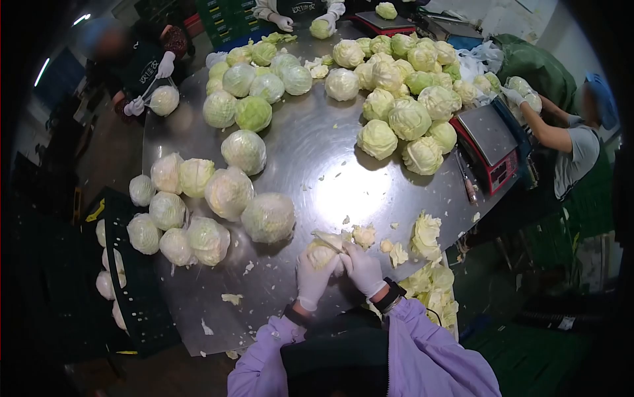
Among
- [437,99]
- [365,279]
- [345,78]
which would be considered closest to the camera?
[365,279]

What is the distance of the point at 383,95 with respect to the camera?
559mm

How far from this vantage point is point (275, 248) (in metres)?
0.563

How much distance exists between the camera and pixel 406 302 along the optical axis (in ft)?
1.193

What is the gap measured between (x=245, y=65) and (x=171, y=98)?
0.404 metres

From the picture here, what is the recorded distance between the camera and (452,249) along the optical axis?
1266mm

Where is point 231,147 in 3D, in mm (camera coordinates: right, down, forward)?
(-249, -137, 527)

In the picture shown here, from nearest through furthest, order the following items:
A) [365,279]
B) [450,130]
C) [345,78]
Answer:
[365,279] < [450,130] < [345,78]

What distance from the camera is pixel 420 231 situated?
0.539 metres

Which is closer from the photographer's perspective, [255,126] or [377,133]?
[377,133]

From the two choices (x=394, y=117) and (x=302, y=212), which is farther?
(x=302, y=212)

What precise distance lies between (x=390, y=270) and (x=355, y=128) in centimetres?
47.6

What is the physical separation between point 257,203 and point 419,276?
67.4 centimetres

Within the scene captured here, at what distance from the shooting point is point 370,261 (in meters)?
0.419

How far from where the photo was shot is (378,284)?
1.308 feet

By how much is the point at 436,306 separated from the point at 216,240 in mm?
813

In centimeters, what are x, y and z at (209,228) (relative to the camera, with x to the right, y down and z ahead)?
(-28.9, 8.6, 47.2)

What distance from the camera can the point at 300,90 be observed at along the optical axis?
2.161 ft

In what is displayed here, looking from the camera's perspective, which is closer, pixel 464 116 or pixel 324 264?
pixel 324 264

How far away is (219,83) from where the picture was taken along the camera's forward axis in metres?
0.636

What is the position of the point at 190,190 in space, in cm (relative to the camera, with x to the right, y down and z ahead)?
(-39.3, -1.7, 53.1)

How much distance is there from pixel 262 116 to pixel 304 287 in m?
0.508

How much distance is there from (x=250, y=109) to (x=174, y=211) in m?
0.402
